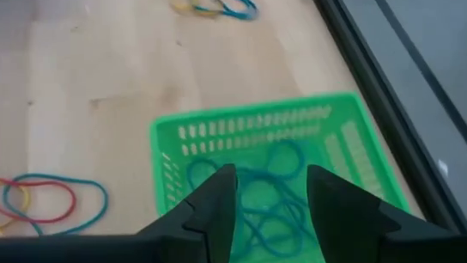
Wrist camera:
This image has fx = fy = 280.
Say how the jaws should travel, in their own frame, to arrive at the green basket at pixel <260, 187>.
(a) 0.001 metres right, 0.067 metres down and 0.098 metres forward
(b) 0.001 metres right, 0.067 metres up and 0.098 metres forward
(a)

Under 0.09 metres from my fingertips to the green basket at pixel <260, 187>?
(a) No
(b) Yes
(a)

